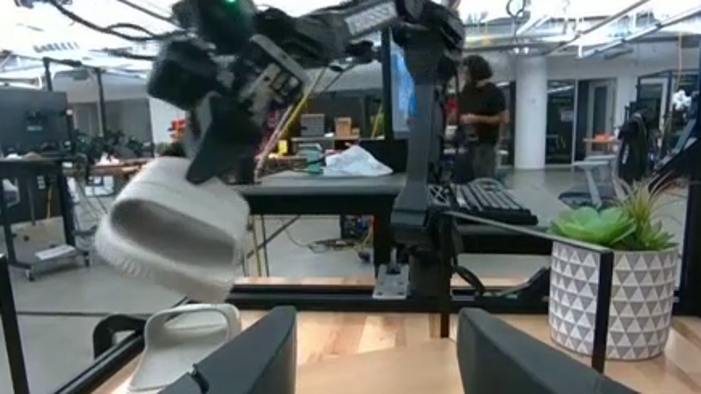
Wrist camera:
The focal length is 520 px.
Of the surface at x=452, y=391 and the surface at x=579, y=229, the one farther from the camera is the surface at x=579, y=229.
The surface at x=219, y=90 lies at roughly 424 millimetres from the camera.
The depth of the surface at x=590, y=391 is 68 millimetres.
The distance from the camera to the surface at x=614, y=77 is 3925 millimetres.
In the depth comparison of the surface at x=211, y=335 and the surface at x=537, y=351, the closer one is the surface at x=537, y=351.
The straight-line distance between the surface at x=219, y=90 and the surface at x=590, y=391 is 398 millimetres.
Measured point to point, the surface at x=452, y=391 and the surface at x=579, y=229 are 302 millimetres apart.
